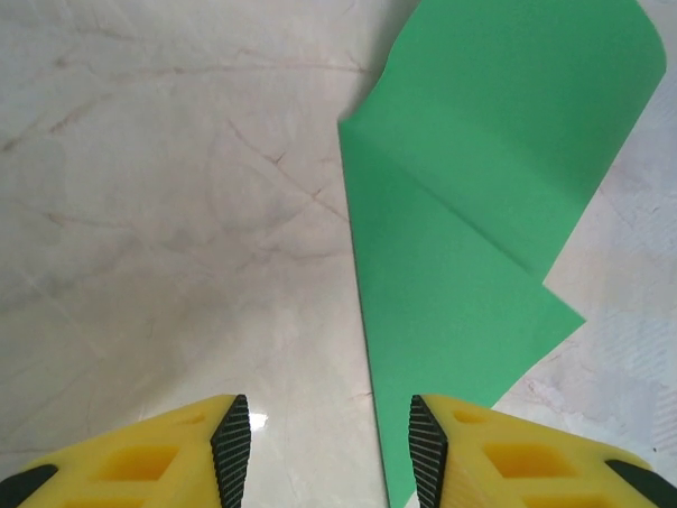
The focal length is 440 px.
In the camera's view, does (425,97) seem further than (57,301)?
Yes

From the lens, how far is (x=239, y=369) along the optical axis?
11.2cm

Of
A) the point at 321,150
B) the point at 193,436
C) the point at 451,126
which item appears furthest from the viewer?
the point at 451,126

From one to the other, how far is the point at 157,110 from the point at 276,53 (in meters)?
0.034

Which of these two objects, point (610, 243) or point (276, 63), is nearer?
point (276, 63)

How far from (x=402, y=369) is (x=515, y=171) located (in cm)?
8.3

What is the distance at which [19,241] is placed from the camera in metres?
0.080

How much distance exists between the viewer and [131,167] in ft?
0.297

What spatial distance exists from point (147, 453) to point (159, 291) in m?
0.037

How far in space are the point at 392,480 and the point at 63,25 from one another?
15.8cm

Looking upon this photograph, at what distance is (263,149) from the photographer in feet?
0.359

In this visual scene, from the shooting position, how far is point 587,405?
0.854 ft

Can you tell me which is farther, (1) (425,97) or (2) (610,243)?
(2) (610,243)

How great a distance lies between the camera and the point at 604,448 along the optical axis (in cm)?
6.8

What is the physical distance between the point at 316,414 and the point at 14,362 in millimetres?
78

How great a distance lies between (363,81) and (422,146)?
2.8 centimetres

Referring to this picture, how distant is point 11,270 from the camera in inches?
3.12

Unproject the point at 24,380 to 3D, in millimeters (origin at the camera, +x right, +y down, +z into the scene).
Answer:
(-61, 24, 82)

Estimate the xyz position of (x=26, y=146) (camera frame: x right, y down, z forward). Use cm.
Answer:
(-5.8, -2.0, 7.9)

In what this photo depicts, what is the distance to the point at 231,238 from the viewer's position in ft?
0.349

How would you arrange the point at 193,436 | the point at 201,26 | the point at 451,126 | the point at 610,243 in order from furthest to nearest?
1. the point at 610,243
2. the point at 451,126
3. the point at 201,26
4. the point at 193,436

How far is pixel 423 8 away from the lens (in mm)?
132

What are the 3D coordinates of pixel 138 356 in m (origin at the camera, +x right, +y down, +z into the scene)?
(-0.044, 0.023, 0.096)
